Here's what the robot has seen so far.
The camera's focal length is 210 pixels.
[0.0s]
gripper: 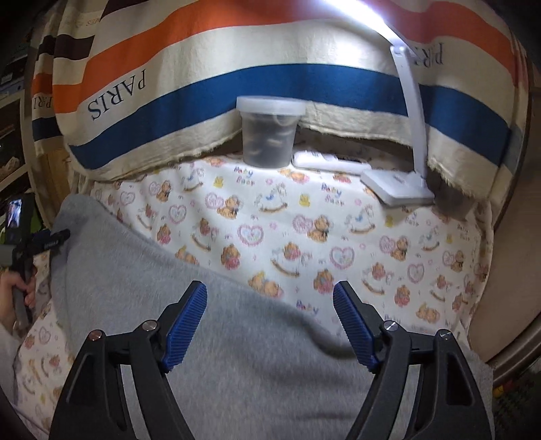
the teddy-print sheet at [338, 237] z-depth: 0.297 m.
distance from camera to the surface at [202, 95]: 0.251 m.
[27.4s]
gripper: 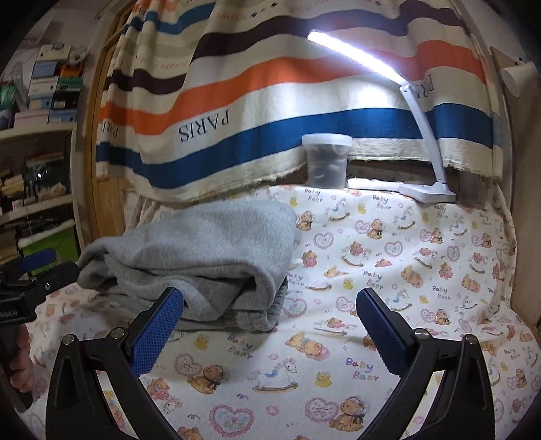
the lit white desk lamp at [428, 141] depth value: 0.310 m.
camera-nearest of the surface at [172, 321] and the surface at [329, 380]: The surface at [172, 321].
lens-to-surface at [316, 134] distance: 0.382 m.
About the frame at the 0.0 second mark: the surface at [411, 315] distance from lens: 0.240 m.
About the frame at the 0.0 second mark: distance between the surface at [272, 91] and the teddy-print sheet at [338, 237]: 0.256 m.
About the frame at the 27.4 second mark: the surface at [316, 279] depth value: 0.316 m.
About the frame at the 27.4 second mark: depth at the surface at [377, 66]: 0.246 m.
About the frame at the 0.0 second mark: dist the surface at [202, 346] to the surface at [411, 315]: 0.296 m.
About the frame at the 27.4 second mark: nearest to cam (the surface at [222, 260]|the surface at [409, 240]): The surface at [222, 260].
